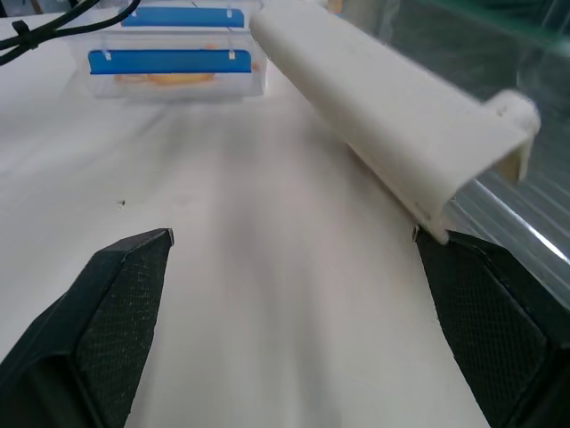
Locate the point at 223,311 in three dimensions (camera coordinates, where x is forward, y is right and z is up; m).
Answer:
(0.188, -0.030, -0.053)

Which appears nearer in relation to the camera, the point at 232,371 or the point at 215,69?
the point at 232,371

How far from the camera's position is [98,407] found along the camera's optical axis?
0.060 meters

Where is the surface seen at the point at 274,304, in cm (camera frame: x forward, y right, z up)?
(19.2, -0.3, -5.0)

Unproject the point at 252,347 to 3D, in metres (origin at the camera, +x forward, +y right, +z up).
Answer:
(0.173, -0.014, -0.067)

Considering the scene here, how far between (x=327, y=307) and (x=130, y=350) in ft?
0.440

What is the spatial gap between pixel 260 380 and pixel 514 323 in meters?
0.127

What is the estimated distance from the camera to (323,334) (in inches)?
7.01

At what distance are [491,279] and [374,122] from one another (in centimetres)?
5.3

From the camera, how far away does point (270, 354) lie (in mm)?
171

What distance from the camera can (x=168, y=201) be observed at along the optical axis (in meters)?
0.252

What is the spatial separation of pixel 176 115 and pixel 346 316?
0.793ft

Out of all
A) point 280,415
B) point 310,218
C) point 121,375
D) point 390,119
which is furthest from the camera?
point 310,218

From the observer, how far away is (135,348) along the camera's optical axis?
74 millimetres

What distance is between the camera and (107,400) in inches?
2.45

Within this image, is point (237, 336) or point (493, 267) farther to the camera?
point (237, 336)

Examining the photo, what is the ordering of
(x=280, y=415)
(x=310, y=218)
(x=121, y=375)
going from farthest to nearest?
(x=310, y=218) → (x=280, y=415) → (x=121, y=375)

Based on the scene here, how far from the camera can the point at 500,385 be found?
6.4 centimetres

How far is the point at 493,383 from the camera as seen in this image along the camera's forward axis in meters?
0.066

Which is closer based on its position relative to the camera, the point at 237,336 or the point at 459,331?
the point at 459,331

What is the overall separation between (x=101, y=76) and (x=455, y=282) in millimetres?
323

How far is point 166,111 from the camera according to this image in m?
0.330
